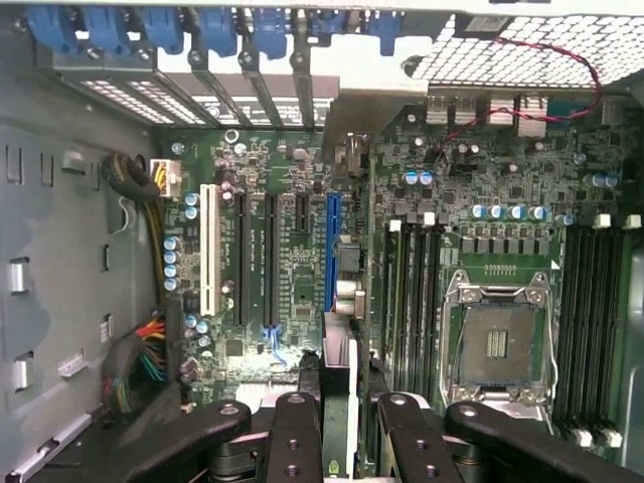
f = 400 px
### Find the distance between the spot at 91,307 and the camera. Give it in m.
0.200 m

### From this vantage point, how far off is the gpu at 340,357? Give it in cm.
13.2 cm

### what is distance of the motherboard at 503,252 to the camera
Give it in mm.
268 mm

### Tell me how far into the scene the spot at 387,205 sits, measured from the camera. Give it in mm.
268 mm

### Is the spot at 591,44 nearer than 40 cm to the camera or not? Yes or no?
yes

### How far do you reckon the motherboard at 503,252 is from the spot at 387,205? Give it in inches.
3.3 in

